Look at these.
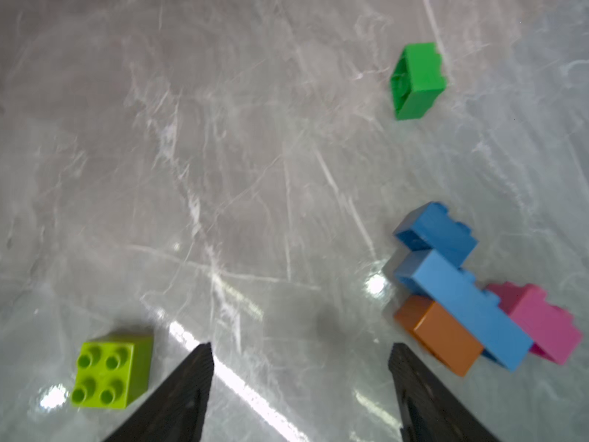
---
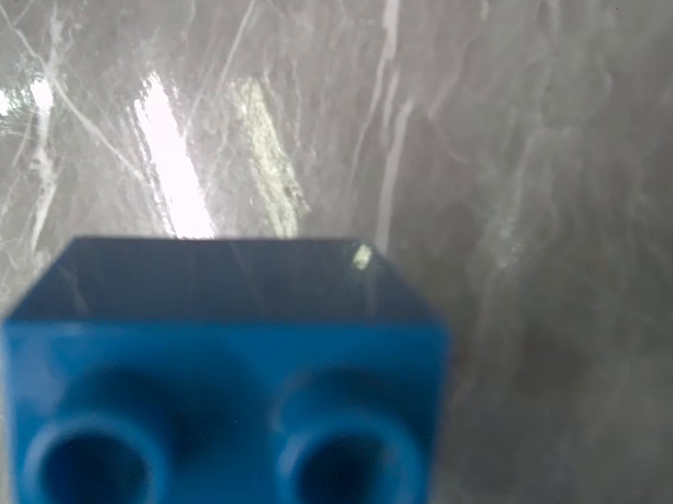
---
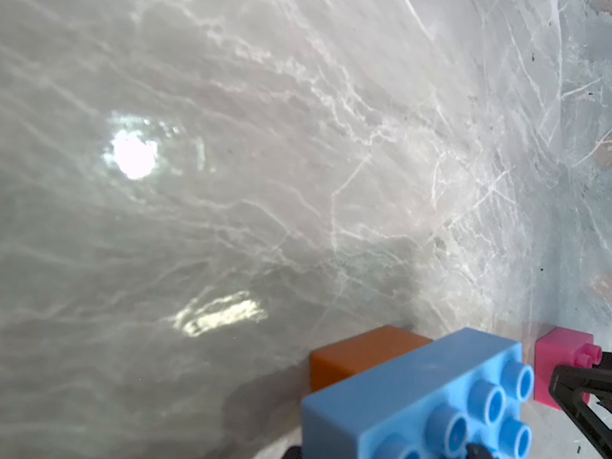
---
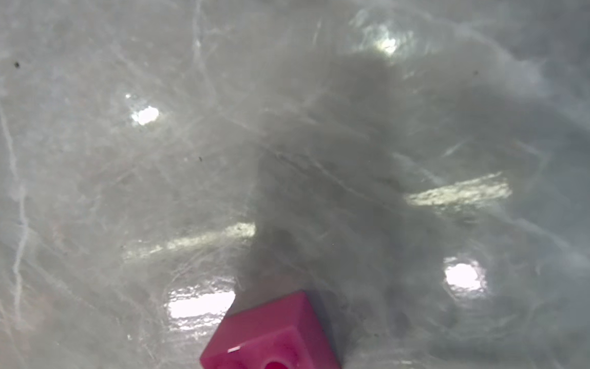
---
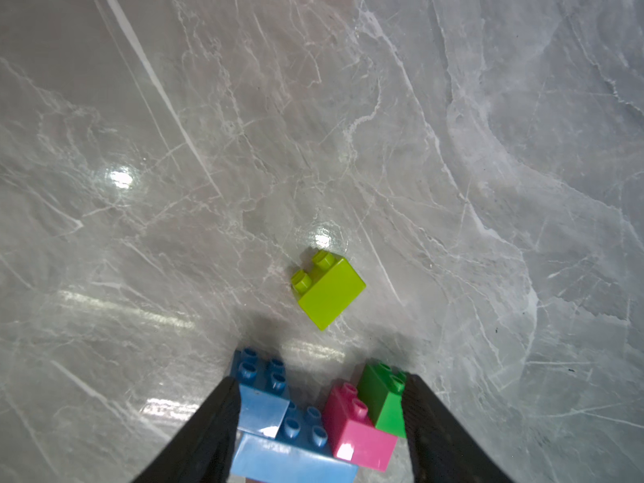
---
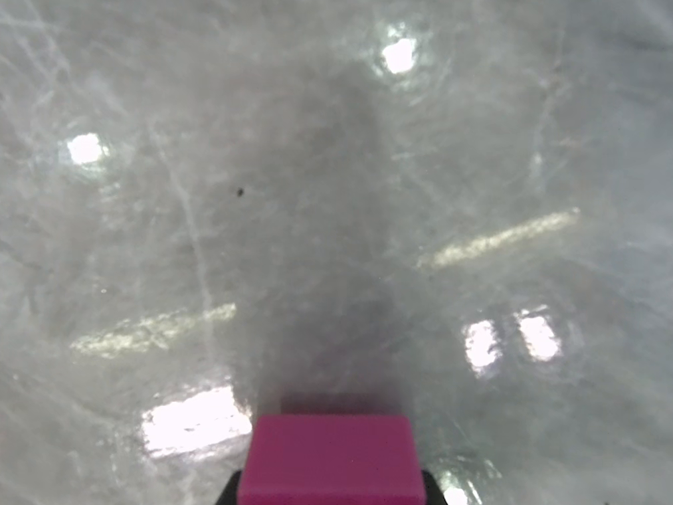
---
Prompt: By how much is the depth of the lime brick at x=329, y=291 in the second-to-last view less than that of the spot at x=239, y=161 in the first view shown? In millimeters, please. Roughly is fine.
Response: 46 mm.

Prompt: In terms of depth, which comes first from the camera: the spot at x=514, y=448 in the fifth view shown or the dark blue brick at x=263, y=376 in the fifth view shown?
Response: The dark blue brick at x=263, y=376 in the fifth view shown.

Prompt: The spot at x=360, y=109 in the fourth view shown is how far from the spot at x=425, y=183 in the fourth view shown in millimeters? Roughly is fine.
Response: 26 mm.

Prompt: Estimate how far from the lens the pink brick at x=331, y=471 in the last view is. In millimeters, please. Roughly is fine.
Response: 80 mm.

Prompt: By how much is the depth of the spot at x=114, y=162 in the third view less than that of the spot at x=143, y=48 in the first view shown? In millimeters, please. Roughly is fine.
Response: 118 mm.

